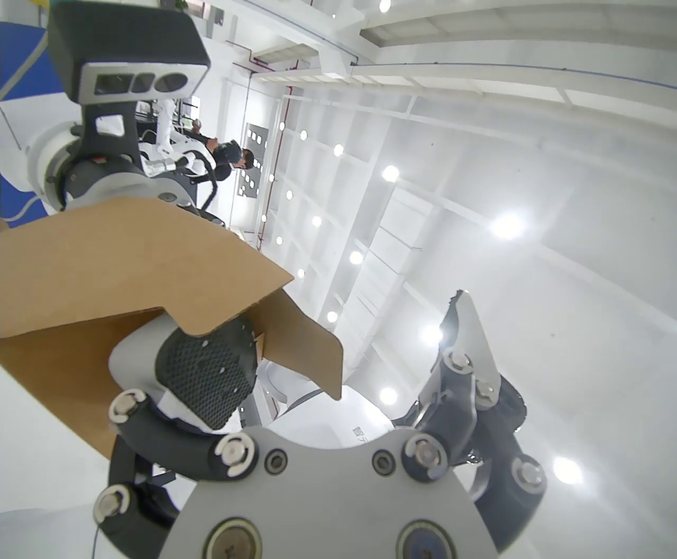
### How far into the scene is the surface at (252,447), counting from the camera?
roughly 6 centimeters

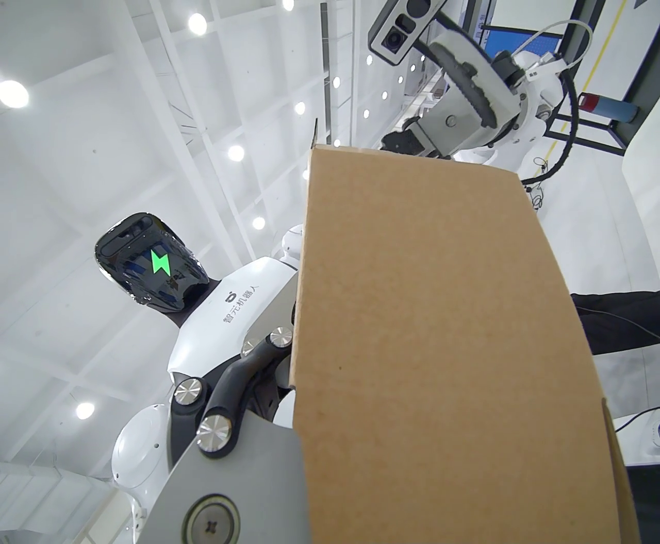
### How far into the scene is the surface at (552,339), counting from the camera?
roughly 6 centimeters

